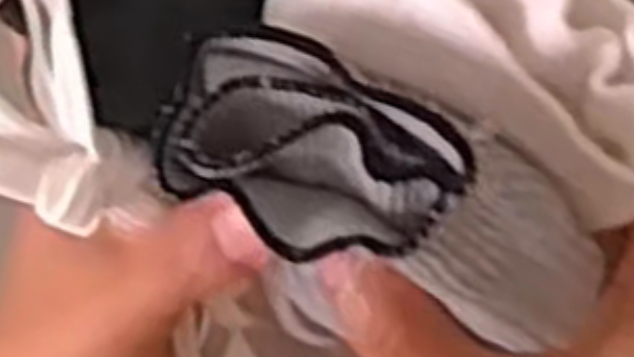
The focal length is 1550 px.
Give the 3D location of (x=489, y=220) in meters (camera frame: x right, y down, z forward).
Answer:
(0.031, 0.007, 0.279)

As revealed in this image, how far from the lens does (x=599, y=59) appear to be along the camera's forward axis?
29.1 cm

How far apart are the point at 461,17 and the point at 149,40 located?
0.222ft

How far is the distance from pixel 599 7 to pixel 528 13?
0.013 metres

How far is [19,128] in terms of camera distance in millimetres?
321

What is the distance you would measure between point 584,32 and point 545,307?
0.053 meters

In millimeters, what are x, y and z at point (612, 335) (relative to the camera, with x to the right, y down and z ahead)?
(61, 32, 324)

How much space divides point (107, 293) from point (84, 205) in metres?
0.041

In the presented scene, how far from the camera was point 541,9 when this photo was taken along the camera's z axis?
0.955 feet

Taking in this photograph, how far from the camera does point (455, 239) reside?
10.86 inches

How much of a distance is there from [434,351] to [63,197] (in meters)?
0.082

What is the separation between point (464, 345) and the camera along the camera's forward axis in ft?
1.040

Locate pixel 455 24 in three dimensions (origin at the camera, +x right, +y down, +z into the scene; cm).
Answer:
(2.6, -2.9, 29.6)

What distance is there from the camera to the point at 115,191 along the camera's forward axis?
0.324 metres

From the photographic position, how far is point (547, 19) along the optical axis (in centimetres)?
29.1

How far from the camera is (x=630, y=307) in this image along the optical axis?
0.325 meters

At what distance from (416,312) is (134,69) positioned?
0.076 meters

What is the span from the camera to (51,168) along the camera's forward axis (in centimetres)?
31.9
